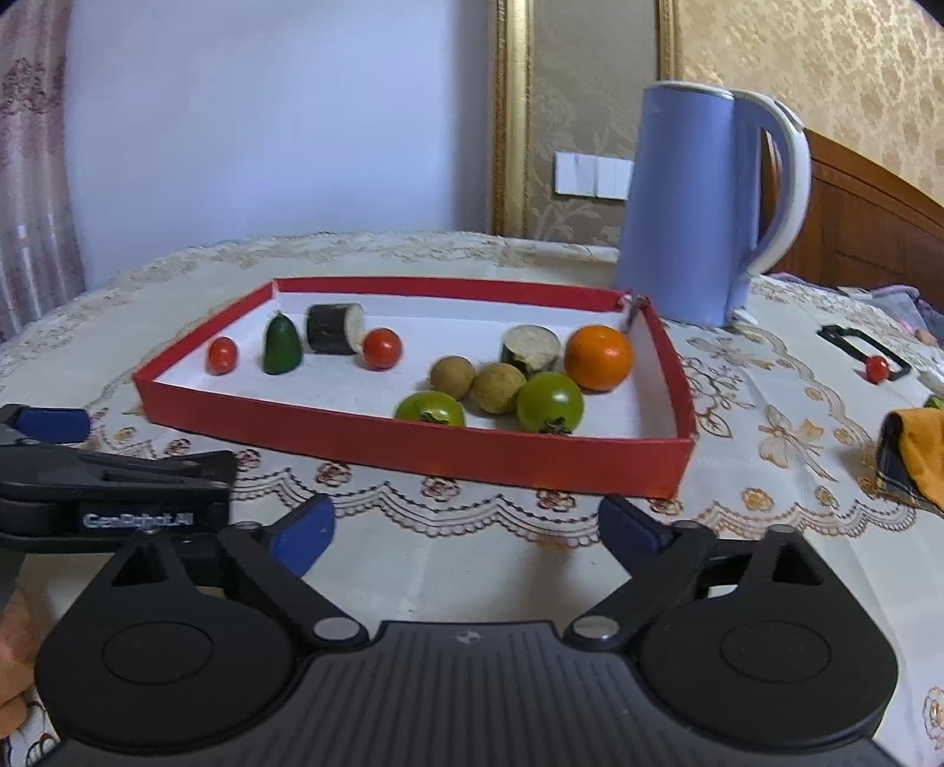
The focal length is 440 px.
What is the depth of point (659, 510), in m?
0.18
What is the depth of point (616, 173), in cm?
81.6
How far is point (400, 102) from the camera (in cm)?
81.7
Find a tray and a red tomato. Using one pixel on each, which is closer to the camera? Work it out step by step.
Tray: at (273, 416), depth ~ 20.1 cm
Red tomato: at (382, 344), depth ~ 27.8 cm
Depths: 20.1 < 27.8
Closer to the camera: tray
